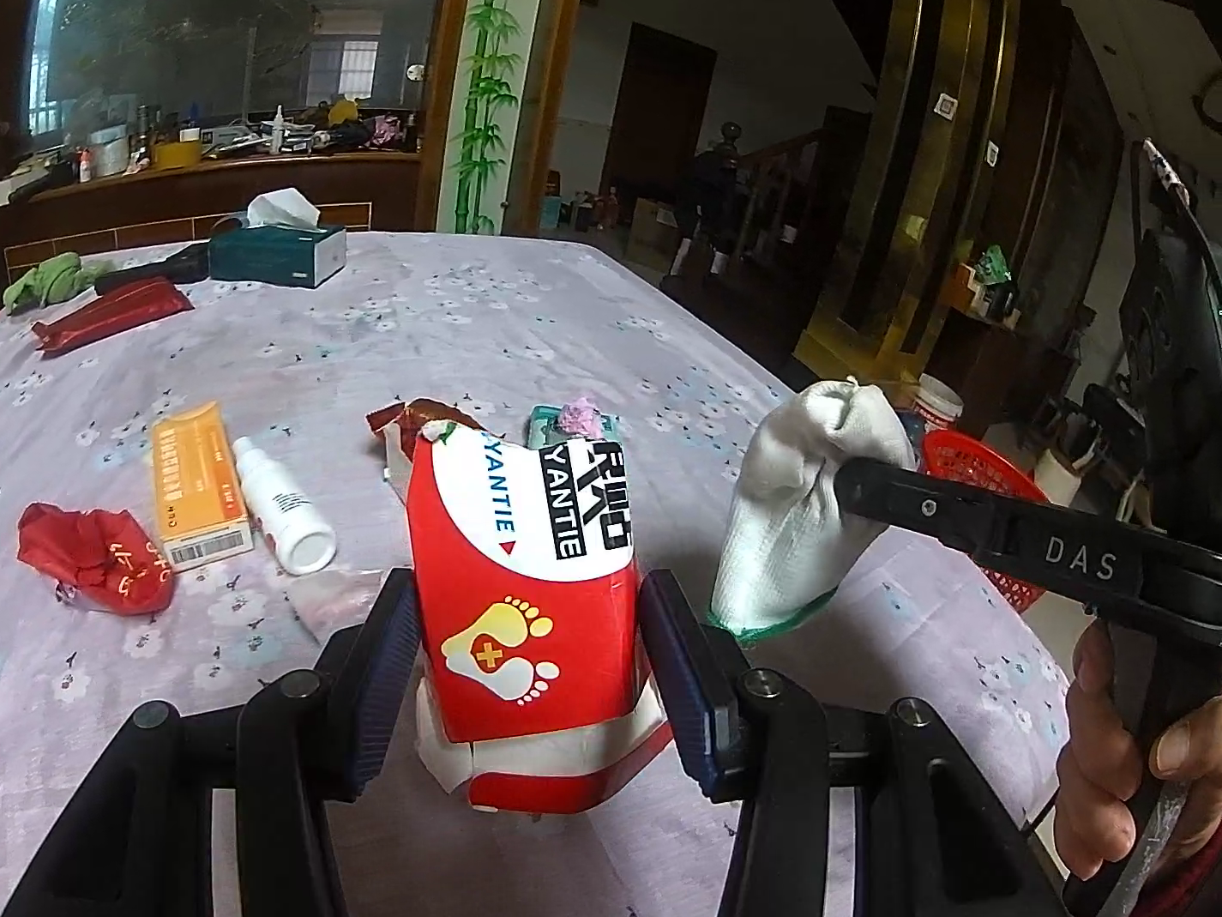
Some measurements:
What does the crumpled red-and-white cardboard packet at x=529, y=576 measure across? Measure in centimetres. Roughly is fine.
I'd estimate 5 cm.

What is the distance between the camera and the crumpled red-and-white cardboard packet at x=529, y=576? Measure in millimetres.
106 mm, roughly.

